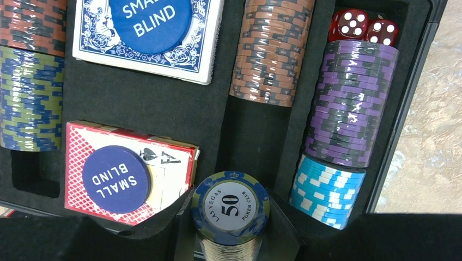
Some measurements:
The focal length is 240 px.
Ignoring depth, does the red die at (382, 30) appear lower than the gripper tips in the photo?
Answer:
No.
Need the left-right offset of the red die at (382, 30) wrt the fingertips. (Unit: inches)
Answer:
Right 3.6 inches.
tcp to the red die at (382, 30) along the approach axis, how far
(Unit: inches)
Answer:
2.3 inches.
